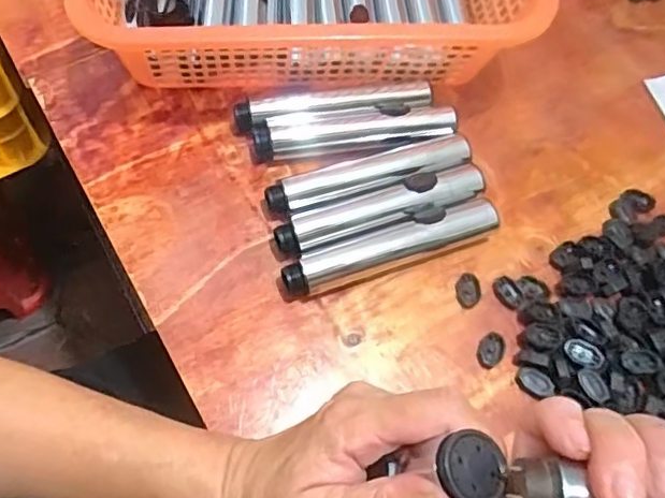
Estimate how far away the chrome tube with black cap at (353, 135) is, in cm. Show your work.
Edges: (250, 148), (456, 122)
Actual size ≈ 15.7 cm
Apparent size = √((456 - 250)² + (148 - 122)²) = 208 px
Focal length ≈ 600 px
Distance = focal length × actual size / apparent size = 600 × 15.7 / 208 = 45.3 cm
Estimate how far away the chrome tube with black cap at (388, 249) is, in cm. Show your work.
Edges: (278, 287), (497, 214)
Actual size ≈ 15.7 cm
Apparent size = √((497 - 278)² + (287 - 214)²) = 231 px
Distance = focal length × actual size / apparent size = 600 × 15.7 / 231 = 40.8 cm
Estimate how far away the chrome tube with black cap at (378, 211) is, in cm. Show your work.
Edges: (274, 244), (482, 176)
Actual size ≈ 15.3 cm
Apparent size = √((482 - 274)² + (244 - 176)²) = 219 px
Distance = focal length × actual size / apparent size = 600 × 15.3 / 219 = 41.9 cm
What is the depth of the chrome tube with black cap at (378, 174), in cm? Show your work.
Edges: (266, 203), (467, 144)
Actual size ≈ 15.2 cm
Apparent size = √((467 - 266)² + (203 - 144)²) = 209 px
Distance = focal length × actual size / apparent size = 600 × 15.2 / 209 = 43.6 cm
